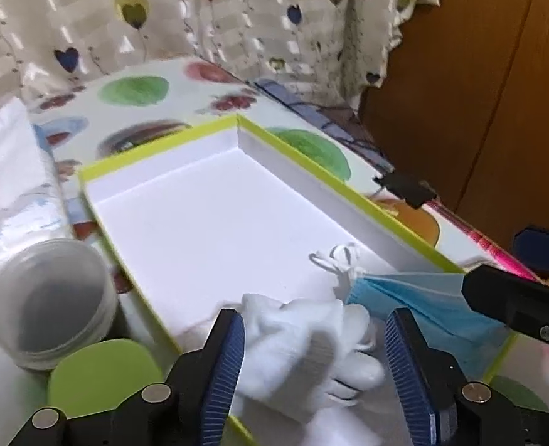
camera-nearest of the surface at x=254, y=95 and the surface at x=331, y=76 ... The surface at x=254, y=95
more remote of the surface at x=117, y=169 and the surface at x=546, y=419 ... The surface at x=117, y=169
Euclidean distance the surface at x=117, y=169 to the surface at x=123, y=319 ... 14.6 cm
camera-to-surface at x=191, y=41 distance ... 62.9 cm
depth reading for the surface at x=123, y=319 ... 17.9 cm
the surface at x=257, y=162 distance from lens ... 33.6 cm
